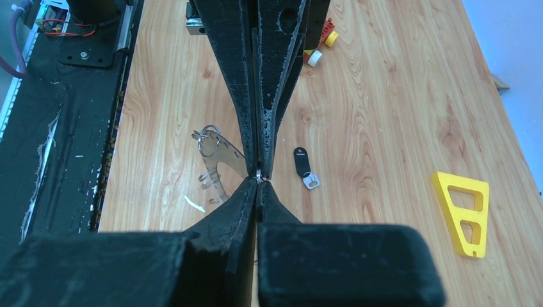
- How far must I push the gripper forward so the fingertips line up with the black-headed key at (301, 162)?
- Estimated 6.7 inches.
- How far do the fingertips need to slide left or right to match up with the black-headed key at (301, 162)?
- 2.1 inches right, more or less.
